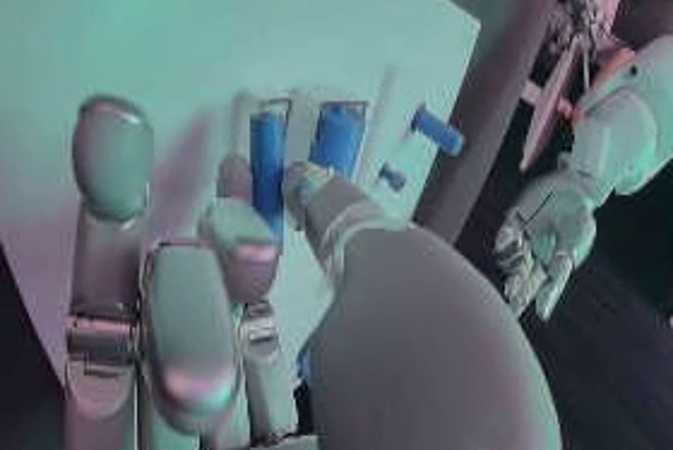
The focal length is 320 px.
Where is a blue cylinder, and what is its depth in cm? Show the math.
Pixel: (337, 140)
Edge pixels: (315, 132), (361, 144)
Apparent span = √((361 - 315)² + (144 - 132)²) = 48 px
True span ≈ 2.6 cm
Depth = focal length × true span / apparent span = 320 × 2.6 / 48 = 17.3 cm
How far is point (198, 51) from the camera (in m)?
0.123
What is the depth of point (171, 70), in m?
0.119
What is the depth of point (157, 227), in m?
0.153
